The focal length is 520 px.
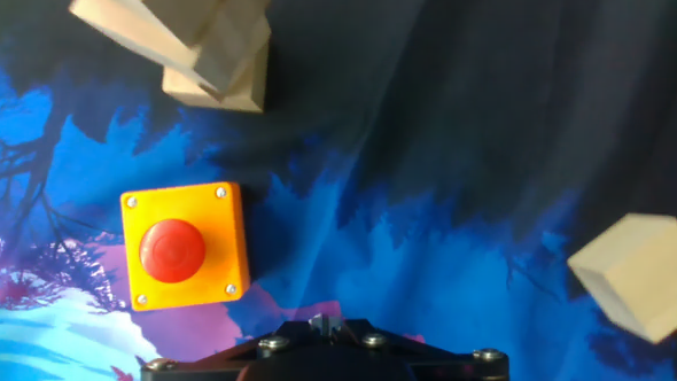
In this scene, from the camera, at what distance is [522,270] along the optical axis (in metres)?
0.403

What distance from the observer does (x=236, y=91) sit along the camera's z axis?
1.126 ft

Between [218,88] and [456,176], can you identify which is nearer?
[218,88]

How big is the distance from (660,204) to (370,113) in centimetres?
23.5

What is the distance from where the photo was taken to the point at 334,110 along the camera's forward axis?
402 millimetres

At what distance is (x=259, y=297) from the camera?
0.403 meters

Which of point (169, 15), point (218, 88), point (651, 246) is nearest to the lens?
point (169, 15)

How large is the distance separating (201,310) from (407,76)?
243 millimetres

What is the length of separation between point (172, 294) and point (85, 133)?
15.7 cm

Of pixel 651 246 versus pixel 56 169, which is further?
pixel 56 169

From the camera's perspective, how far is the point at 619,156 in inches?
15.85

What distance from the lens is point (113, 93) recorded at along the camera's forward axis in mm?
405

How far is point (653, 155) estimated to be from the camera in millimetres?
403

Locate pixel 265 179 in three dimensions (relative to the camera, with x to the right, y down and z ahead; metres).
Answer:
(-0.057, -0.009, 0.403)

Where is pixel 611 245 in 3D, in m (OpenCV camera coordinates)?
(0.196, 0.039, 0.377)

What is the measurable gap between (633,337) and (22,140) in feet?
1.638

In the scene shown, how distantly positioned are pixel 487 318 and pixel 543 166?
12.5 centimetres

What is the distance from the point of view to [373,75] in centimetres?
40.2

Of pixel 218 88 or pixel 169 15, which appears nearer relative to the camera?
pixel 169 15

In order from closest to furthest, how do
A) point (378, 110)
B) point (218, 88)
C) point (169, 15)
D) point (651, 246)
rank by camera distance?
point (169, 15) → point (218, 88) → point (651, 246) → point (378, 110)

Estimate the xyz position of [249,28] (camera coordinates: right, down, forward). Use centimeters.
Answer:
(-4.7, -8.6, 27.5)

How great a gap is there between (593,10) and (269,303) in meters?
0.338

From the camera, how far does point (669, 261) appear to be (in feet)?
1.140
